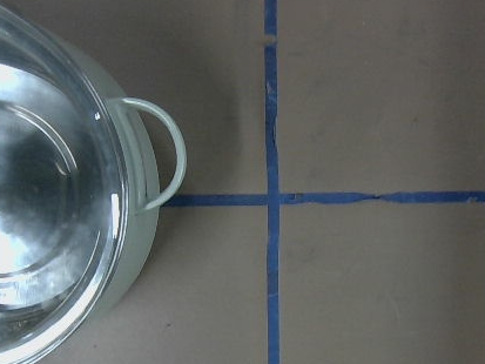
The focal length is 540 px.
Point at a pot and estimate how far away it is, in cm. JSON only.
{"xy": [27, 196], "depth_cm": 41.8}
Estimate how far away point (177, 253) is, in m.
0.467
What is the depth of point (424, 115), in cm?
46.4
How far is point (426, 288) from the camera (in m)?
0.488
